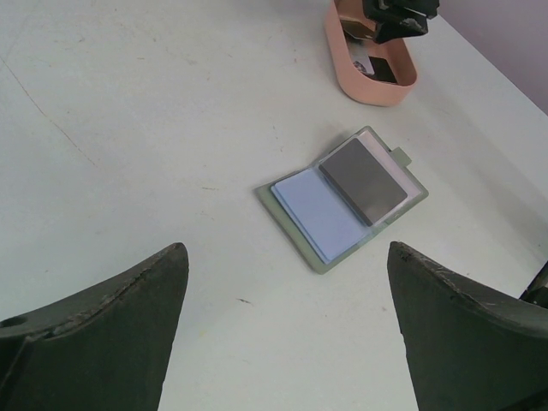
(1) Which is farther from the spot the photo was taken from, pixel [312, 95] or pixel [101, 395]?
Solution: Pixel [312, 95]
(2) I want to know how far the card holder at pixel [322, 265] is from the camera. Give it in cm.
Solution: 34.4 centimetres
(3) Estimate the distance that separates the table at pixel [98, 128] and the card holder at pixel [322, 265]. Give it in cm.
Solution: 25.1 centimetres
